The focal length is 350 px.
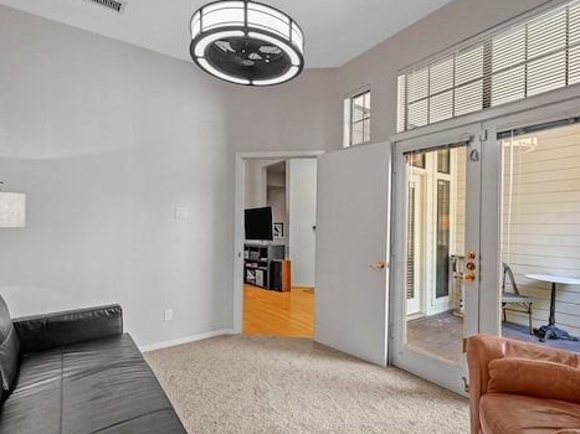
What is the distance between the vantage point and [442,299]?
298 centimetres

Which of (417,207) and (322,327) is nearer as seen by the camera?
(417,207)

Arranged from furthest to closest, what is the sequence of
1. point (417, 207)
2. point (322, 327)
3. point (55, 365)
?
point (322, 327) > point (417, 207) > point (55, 365)

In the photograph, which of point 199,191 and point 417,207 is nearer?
point 417,207

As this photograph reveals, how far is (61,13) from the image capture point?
3.23m

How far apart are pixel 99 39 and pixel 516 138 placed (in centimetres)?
375

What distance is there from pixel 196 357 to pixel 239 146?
235cm

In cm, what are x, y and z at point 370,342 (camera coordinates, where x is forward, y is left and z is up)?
(326, -78, -121)

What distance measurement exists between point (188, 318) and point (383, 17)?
3562 mm

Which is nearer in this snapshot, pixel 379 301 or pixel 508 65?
pixel 508 65

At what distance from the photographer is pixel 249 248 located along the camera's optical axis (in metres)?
8.04

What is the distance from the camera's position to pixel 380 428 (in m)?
2.17

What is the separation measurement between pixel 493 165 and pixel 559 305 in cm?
105

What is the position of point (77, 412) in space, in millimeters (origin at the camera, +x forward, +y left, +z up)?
(1587, 916, -855)

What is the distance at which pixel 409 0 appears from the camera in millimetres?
2785

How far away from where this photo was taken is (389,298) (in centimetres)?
323

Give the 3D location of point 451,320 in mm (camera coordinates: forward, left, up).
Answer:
(2839, -1372, -880)

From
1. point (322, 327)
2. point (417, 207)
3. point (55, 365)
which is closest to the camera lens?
point (55, 365)

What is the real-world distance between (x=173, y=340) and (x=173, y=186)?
1.66m

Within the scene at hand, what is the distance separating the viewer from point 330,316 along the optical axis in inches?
146

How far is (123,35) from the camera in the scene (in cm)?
355

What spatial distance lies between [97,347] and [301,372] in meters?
1.60

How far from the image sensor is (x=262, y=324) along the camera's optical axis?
4.68 m
